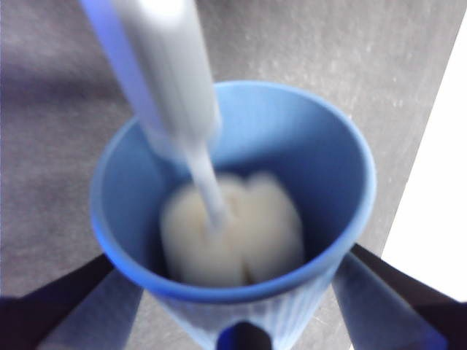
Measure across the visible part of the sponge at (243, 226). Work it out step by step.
Physical size ≈ 5.0 cm
Edges: (162, 244), (298, 215)
Size in pixels = √((298 - 162)² + (244 - 215)²) = 139 px
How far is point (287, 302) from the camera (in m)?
0.072
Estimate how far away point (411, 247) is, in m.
0.686
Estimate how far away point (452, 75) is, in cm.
59.6
